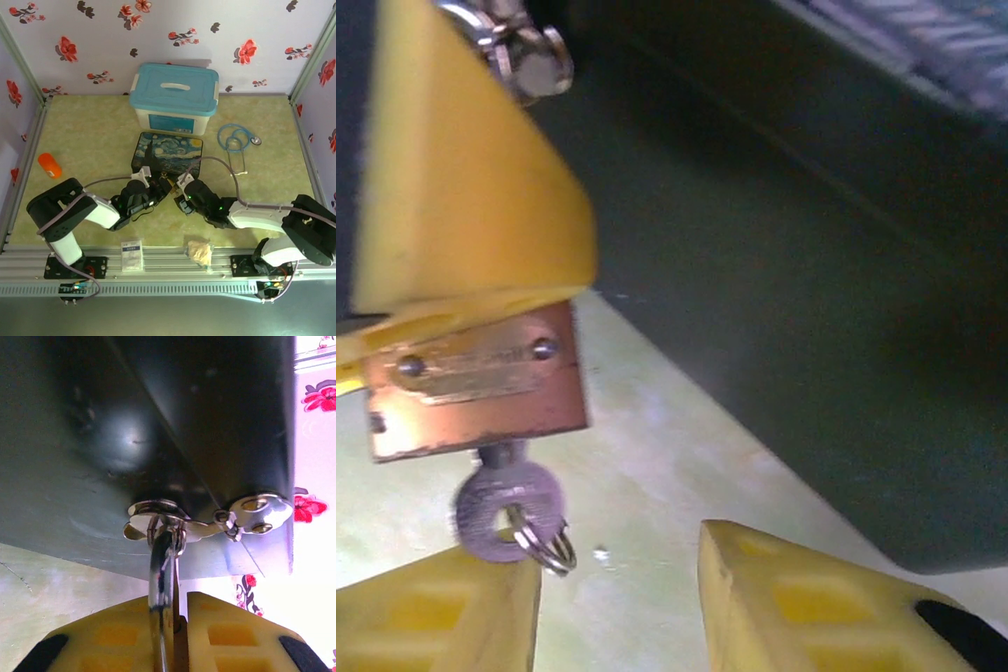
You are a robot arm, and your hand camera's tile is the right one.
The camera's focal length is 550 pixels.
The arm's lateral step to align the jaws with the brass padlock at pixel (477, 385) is 2 centimetres left.
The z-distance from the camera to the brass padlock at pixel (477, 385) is 7 centimetres.
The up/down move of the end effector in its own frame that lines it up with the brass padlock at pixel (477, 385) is 4 centimetres up.
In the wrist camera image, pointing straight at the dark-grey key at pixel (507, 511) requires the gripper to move up.
